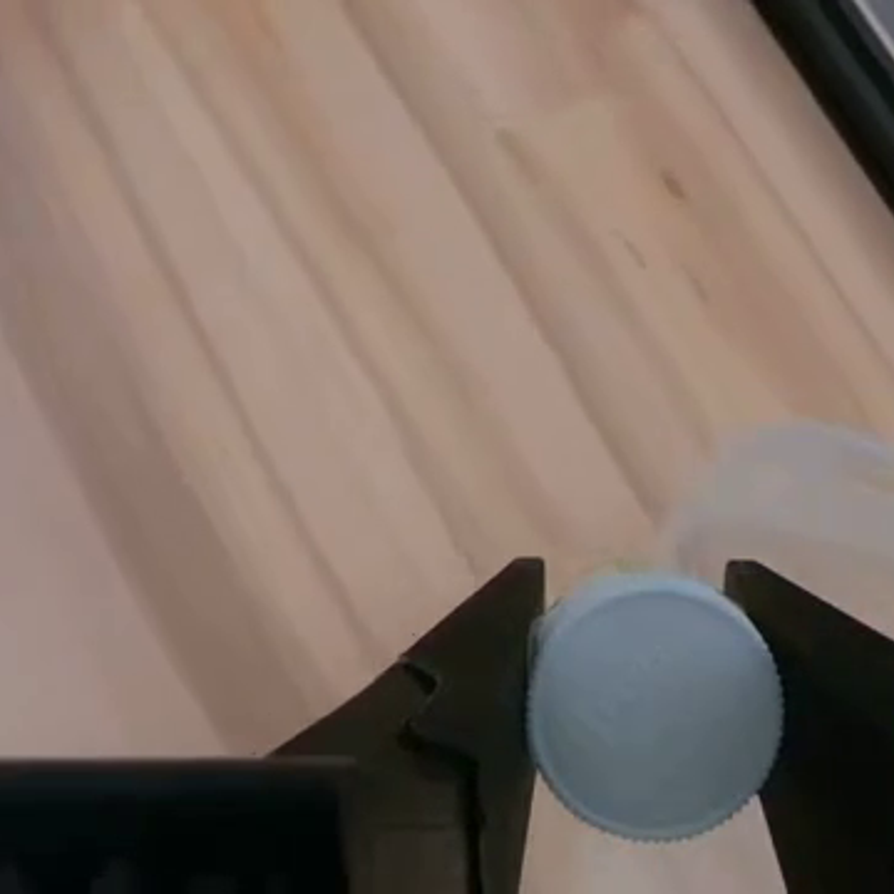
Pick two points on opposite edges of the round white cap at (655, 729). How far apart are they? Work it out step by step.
Actual size ≈ 2.8 cm
Edge pixels: (655, 572), (655, 840)
Size in pixels = 840 − 572 = 268 px
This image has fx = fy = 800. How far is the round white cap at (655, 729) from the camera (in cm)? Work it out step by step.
Depth = focal length × actual size / size in pixels = 800 × 2.8 / 268 = 8.4 cm
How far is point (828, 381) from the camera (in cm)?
27.1
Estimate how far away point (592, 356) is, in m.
0.263
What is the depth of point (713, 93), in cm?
28.8
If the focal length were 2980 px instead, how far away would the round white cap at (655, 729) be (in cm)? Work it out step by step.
Depth = focal length × actual size / size in pixels = 2980 × 2.8 / 268 = 31.1 cm
